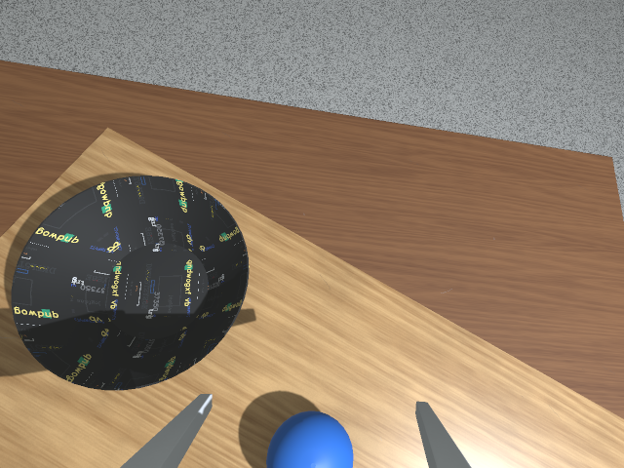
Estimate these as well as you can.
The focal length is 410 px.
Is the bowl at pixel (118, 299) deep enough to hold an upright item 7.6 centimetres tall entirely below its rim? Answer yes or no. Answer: no
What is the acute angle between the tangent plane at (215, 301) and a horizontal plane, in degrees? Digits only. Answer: 53
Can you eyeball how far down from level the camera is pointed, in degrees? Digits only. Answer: 70
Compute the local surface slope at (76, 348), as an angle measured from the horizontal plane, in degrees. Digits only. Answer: 55
